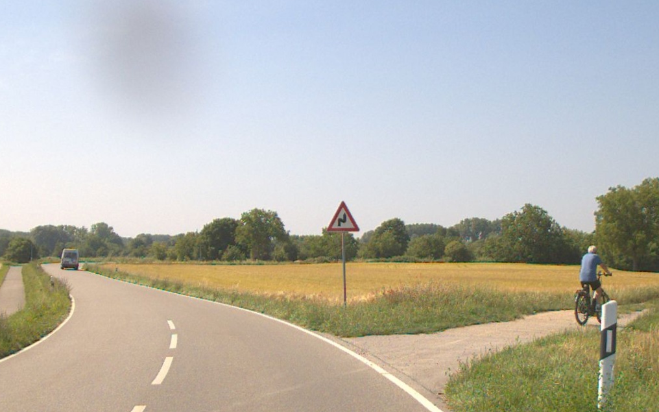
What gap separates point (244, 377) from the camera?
13.7 meters

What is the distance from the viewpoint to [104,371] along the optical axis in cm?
1521

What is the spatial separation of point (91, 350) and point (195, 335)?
3148mm

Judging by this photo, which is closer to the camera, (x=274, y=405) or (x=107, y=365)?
(x=274, y=405)

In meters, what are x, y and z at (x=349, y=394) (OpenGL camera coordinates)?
(0.22, -2.03, -11.77)

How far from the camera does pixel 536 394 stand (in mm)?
10094

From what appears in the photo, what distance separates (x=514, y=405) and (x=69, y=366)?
8844mm

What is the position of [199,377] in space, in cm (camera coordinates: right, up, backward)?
(-172, -217, -1377)

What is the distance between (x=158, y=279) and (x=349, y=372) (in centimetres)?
5358

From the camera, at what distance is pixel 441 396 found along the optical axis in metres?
11.6

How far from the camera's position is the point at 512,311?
2437 centimetres

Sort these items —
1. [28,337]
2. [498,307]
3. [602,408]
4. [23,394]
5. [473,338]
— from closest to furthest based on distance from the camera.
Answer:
[602,408] → [23,394] → [473,338] → [28,337] → [498,307]

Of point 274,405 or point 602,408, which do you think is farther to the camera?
point 274,405

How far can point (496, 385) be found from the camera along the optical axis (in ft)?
36.5

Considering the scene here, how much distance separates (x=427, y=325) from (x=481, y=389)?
33.3 feet

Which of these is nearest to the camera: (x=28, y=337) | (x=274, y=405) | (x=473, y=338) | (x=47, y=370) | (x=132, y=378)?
(x=274, y=405)

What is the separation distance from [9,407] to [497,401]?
17.8 ft

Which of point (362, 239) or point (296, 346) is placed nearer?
point (296, 346)

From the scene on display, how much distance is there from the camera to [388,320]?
2180 cm

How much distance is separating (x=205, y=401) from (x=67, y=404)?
1518mm

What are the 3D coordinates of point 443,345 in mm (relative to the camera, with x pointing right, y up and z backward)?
(1939, -2263, -17730)

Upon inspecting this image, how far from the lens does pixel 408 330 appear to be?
67.1 feet

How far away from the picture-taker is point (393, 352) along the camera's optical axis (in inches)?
668
